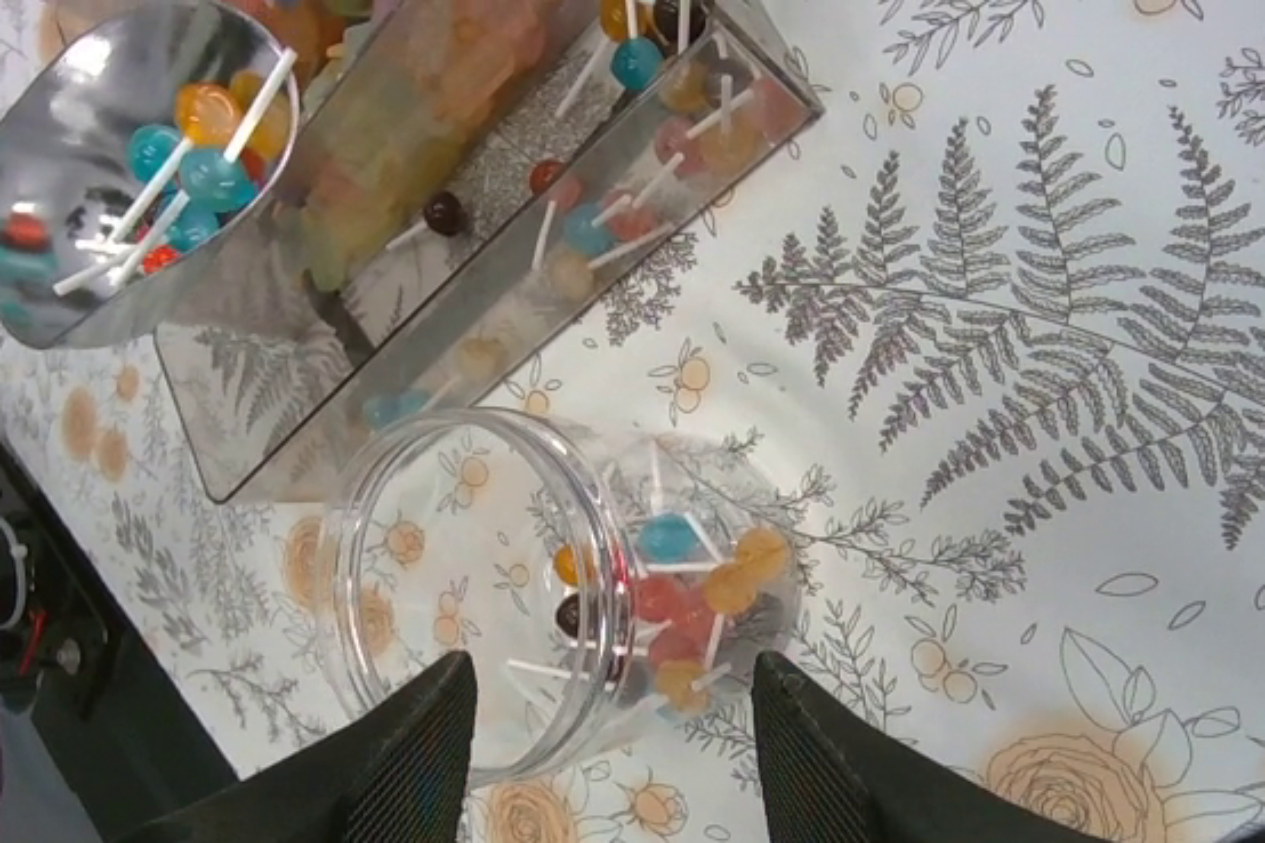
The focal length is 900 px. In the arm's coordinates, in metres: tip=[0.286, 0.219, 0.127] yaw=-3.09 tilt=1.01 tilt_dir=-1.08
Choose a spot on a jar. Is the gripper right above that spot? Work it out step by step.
Jar: at (610, 574)
Spot straight below the gripper: (855, 628)
Offset right in the image ≈ -0.015 m
Offset up in the image ≈ 0.016 m
Image right, in the arm's axes = (cos(yaw), sin(yaw)) = (cos(-3.09), sin(-3.09)) = (-0.999, -0.052)
Image up, in the arm's axes = (-sin(yaw), cos(yaw)) = (0.052, -0.999)
Move = offset right · image right + offset up · image up = -0.015 · (-0.999, -0.052) + 0.016 · (0.052, -0.999) = (0.016, -0.015) m
Target = tip + move = (0.286, 0.219) + (0.016, -0.015) = (0.302, 0.204) m
Distance to move = √(0.016² + (-0.015)²) = 0.022 m
Lined up (within 0.02 m)? 0.022 ≥ 0.02, so no
